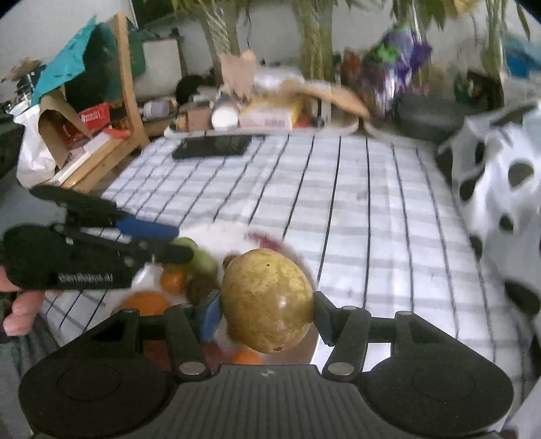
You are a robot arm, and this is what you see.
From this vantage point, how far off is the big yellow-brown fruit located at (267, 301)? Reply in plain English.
Relative to the camera, the big yellow-brown fruit located at (267, 301) sits at a depth of 4.4in.

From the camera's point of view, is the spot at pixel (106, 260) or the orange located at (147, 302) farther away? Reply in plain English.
Of the orange located at (147, 302) and the spot at pixel (106, 260), the more distant from the viewpoint is the orange located at (147, 302).

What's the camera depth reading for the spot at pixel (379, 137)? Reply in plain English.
The picture puts the spot at pixel (379, 137) at a depth of 15.4in.

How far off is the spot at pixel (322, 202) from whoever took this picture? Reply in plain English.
The spot at pixel (322, 202) appears at a camera distance of 12.2in.

